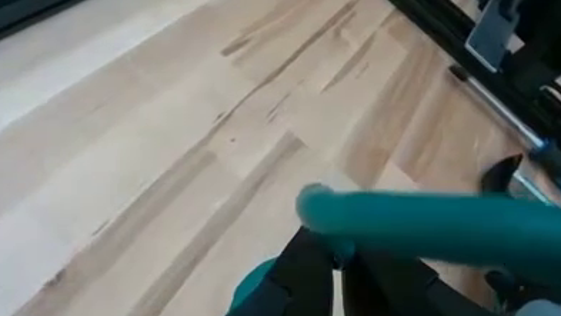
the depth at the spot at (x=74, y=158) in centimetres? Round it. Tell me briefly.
29 cm from the camera.
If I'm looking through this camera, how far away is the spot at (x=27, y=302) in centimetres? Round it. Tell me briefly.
24 cm or so.
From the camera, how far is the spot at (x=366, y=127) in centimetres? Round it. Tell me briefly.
The spot at (x=366, y=127) sits about 43 cm away.
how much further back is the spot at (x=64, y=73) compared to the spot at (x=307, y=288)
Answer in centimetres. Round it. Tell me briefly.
Approximately 25 cm.
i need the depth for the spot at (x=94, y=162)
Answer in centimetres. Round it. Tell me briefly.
30 cm.
